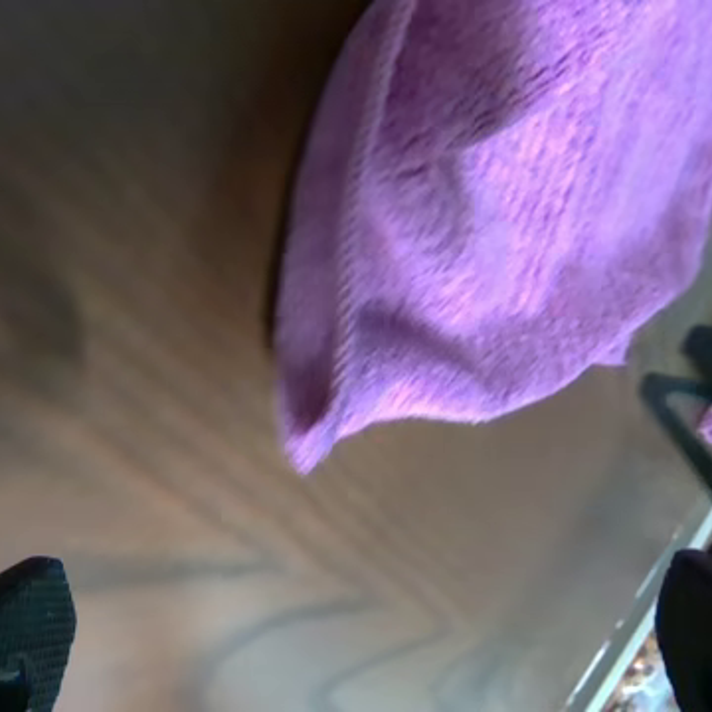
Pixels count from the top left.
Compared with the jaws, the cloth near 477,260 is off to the right.
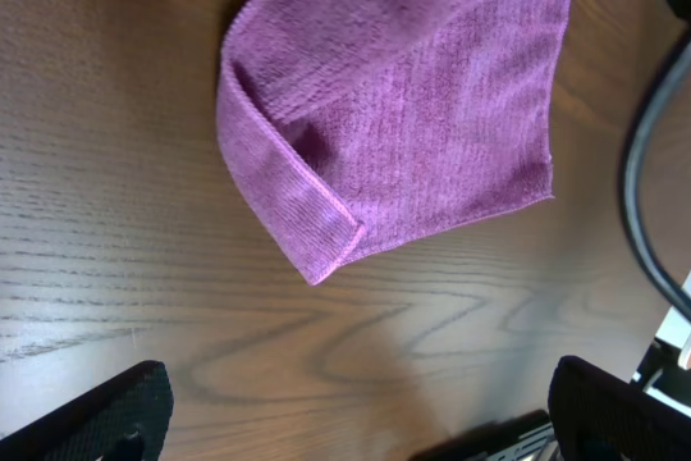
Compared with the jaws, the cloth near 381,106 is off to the right.
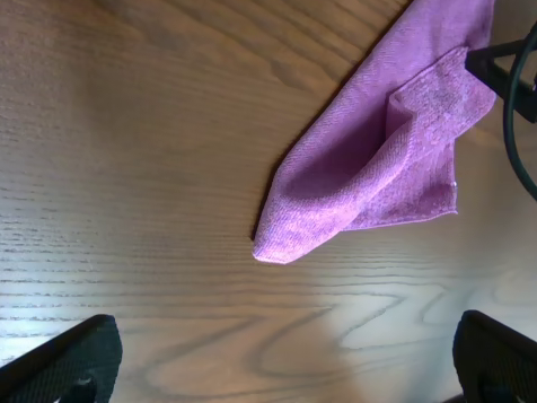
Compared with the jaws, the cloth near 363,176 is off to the right.
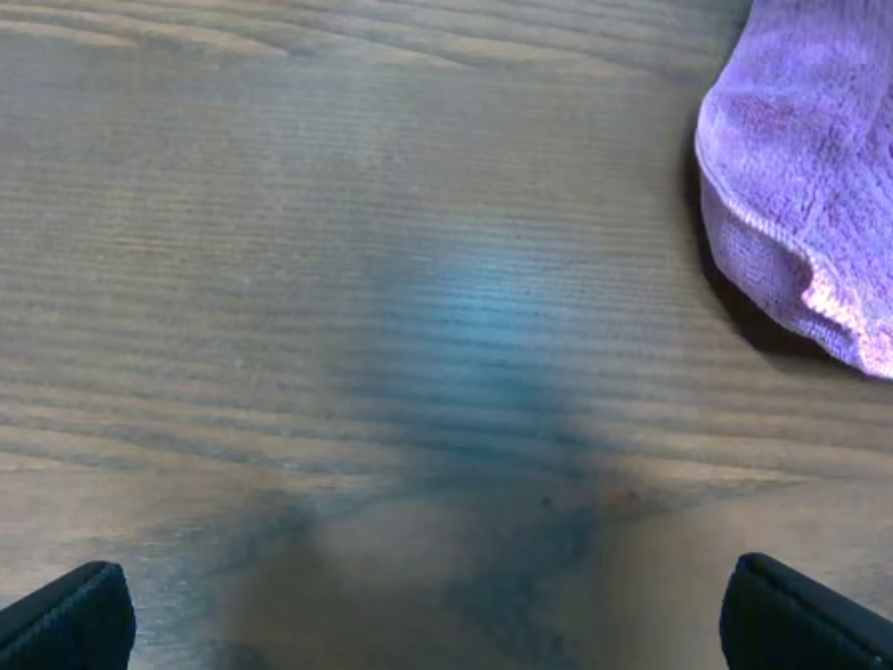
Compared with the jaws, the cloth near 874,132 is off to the right.
